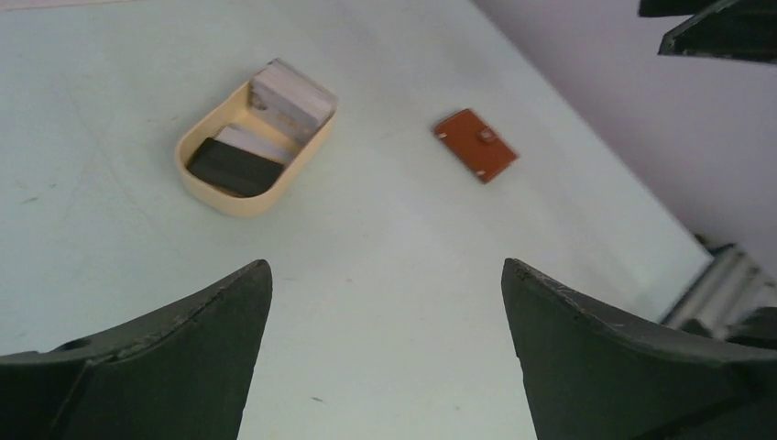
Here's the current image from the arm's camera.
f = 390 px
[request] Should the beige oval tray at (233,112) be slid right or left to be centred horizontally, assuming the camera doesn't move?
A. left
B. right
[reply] B
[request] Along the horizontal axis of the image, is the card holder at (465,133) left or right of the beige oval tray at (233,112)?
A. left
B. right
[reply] B
